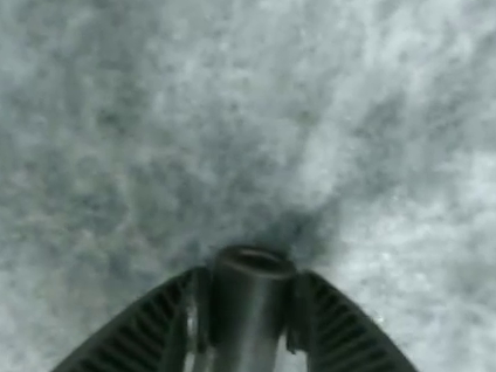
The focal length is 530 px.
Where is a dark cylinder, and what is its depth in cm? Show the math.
Location: (253, 279)
Edges: (208, 326), (278, 340)
Size in pixels = √((278 - 208)² + (340 - 326)²) = 71 px
Actual size ≈ 1.5 cm
Distance from the camera = focal length · actual size / size in pixels = 530 · 1.5 / 71 = 11.2 cm
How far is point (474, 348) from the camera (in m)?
0.106
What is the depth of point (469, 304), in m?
0.105
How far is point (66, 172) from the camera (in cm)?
12.2
